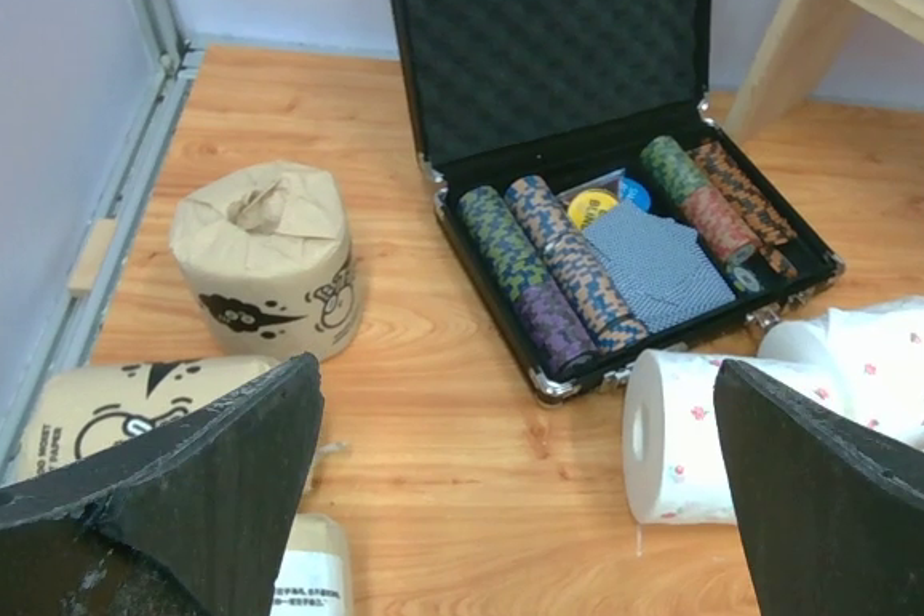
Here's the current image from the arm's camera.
If I nudge the labelled tan roll at pixel <104, 404> away from the printed tan roll at pixel <259, 236>, which way does it travel in the photo, right or left? left
A scan reads the image's pixels row by row starting from the top. Which does it reach first, the labelled tan roll at pixel <104, 404> or the printed tan roll at pixel <259, 236>? the printed tan roll
Which side of the gripper, from the camera's view, would a correct description put the labelled tan roll at pixel <104, 404> on, right or left? left
Suppose the image is cut in two down the middle and only the right piece is saved. Is the printed tan roll at pixel <259, 236> in the saved piece? no
